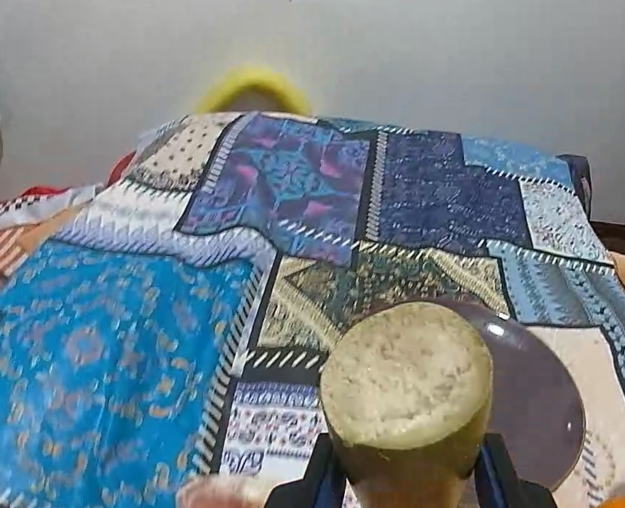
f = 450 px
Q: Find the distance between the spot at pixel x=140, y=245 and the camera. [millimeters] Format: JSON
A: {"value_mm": 416}
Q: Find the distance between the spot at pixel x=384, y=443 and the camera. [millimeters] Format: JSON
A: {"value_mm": 77}
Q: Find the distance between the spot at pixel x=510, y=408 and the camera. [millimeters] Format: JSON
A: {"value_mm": 299}
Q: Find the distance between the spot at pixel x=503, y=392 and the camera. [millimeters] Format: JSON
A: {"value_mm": 311}
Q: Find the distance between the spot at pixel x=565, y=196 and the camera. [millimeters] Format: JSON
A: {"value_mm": 574}
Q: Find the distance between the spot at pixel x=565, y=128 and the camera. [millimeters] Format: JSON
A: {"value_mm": 1428}
